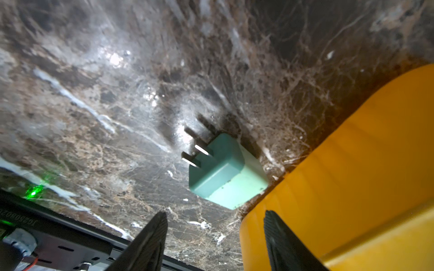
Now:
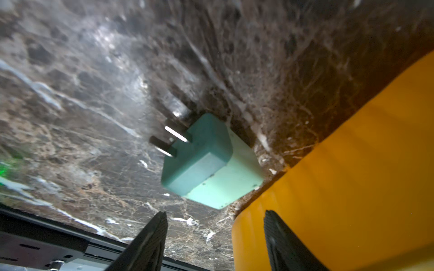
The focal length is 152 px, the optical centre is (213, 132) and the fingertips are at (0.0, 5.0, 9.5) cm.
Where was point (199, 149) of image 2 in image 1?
[220, 161]
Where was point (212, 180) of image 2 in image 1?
[229, 184]
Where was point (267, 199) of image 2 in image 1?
[270, 201]
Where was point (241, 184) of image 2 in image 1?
[250, 188]
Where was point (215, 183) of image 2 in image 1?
[231, 187]
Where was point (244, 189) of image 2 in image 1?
[252, 193]
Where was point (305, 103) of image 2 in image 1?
[299, 123]
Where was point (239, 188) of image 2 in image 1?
[249, 191]
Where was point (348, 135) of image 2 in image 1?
[334, 145]
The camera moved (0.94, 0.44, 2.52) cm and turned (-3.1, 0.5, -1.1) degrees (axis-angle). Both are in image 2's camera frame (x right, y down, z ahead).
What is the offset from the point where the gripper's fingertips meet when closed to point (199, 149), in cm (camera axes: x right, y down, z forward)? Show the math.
Match in image 1: (220, 161)
Lens distortion: small
Corrected for the turn = (220, 161) rotated by (3.1, -0.5, 1.1) degrees = (218, 153)
Disparity in x = 218 - 199 = 19 px
Pixels from centre = 218 - 213 = 5 px
Depth = (focal length · move right - pixels from centre · move ahead) / disparity = (152 · 0.94 - 5 · 2.52) / 19 = (142.88 - 12.6) / 19 = 130.28 / 19 = 6.9 cm
Right of the camera = (x - centre x) · depth / focal length = (199 - 213) · 6.9 / 152 = -0.6 cm
Down from the camera = (y - centre y) · depth / focal length = (149 - 132) · 6.9 / 152 = 0.8 cm
Offset = (right, down, depth) - fingertips = (-0.6, 0.8, 6.9) - (0.0, 5.0, 9.5) = (-0.6, -4.2, -2.6) cm
Is that point where the fingertips would close? no
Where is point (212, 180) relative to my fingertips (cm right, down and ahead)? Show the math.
Match in image 1: (229, 184)
Lens distortion: small
Corrected for the turn = (229, 184) rotated by (3.1, -0.5, 1.1) degrees = (226, 175)
Disparity in x = 226 - 212 = 14 px
Pixels from centre = 226 - 213 = 13 px
Depth = (focal length · move right - pixels from centre · move ahead) / disparity = (152 · 0.94 - 13 · 2.52) / 14 = (142.88 - 32.76) / 14 = 110.12 / 14 = 7.9 cm
Right of the camera ≈ -0.1 cm
Down from the camera ≈ 2.3 cm
Offset = (right, down, depth) - fingertips = (-0.1, 2.3, 7.9) - (0.0, 5.0, 9.5) = (-0.1, -2.7, -1.6) cm
Is that point where the fingertips would close? no
